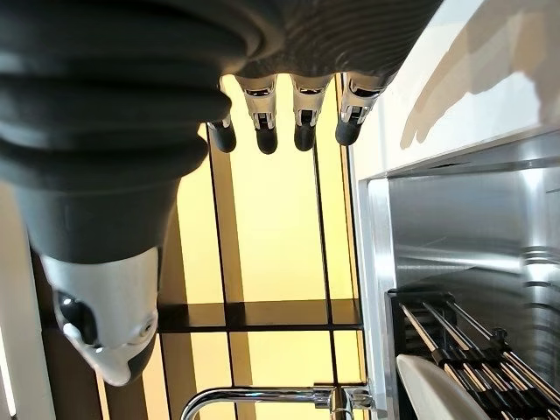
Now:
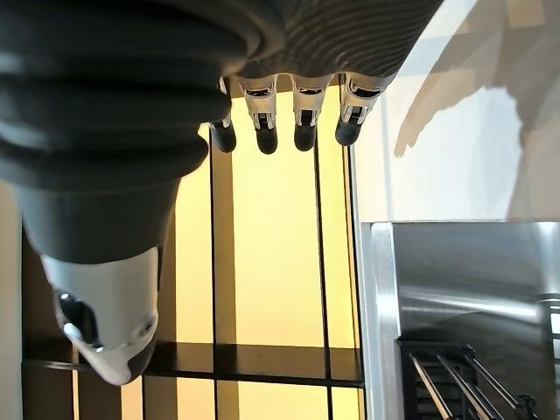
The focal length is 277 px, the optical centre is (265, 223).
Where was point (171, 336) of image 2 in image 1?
[181, 299]
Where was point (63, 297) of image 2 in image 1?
on the gripper
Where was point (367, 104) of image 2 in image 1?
on the gripper
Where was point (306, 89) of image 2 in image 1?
on the gripper
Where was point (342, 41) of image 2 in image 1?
on the gripper
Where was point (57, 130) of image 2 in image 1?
on the gripper
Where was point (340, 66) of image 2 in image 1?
on the gripper
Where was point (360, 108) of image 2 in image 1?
on the gripper
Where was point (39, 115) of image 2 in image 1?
on the gripper
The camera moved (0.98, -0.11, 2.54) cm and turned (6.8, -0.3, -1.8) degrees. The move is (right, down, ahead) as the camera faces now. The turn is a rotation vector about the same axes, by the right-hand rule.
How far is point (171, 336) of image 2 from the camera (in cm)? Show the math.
In image 1: (181, 299)
Lens distortion: small
With the camera's turn undone = (181, 299) rotated by (-6.8, 0.3, 1.8) degrees = (176, 333)
Disparity in x = 176 − 171 = 5 px, too small to triangulate
Depth ≈ 69.7 cm
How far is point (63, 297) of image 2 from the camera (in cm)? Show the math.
In image 1: it moves with the camera, so can't triangulate
Depth ≈ 6.5 cm
